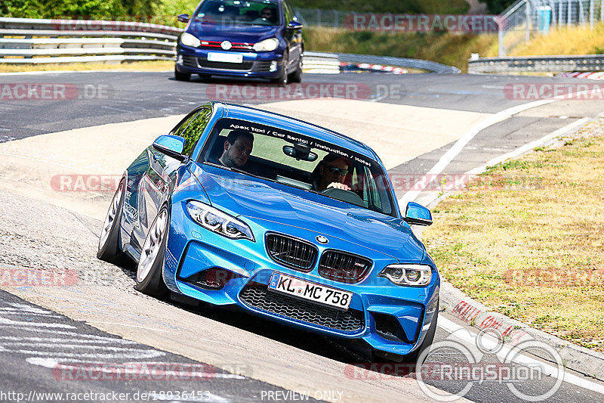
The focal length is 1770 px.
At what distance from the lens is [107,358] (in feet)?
30.7

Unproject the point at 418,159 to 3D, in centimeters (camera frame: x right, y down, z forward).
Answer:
(212, -75, 3219)

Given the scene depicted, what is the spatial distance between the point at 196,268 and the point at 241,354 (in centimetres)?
144

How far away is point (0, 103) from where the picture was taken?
3212 centimetres

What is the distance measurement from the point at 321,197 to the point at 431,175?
16.2 metres

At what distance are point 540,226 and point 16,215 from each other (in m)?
8.50

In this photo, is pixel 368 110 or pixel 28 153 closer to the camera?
pixel 28 153

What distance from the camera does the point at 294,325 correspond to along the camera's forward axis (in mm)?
11766

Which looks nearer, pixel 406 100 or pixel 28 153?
pixel 28 153

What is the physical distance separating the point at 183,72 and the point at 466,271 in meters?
25.6

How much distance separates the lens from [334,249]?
1182cm

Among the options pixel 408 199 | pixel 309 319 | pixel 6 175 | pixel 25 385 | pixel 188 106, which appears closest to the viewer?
pixel 25 385

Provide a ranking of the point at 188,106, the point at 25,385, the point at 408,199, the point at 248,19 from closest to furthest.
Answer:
the point at 25,385, the point at 408,199, the point at 188,106, the point at 248,19

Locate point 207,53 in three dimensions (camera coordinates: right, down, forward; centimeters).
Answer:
(-225, -351, 4200)

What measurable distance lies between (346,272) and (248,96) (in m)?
29.2

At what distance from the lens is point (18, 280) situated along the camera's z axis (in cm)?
1228

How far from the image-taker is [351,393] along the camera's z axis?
1001 cm

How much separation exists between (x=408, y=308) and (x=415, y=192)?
622 inches

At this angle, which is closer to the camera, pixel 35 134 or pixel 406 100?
pixel 35 134

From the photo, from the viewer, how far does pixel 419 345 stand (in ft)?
41.0

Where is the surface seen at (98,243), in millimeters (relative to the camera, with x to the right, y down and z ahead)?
(-1956, 399, 17031)

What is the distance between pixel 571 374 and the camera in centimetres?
1379

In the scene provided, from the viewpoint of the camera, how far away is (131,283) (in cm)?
1377
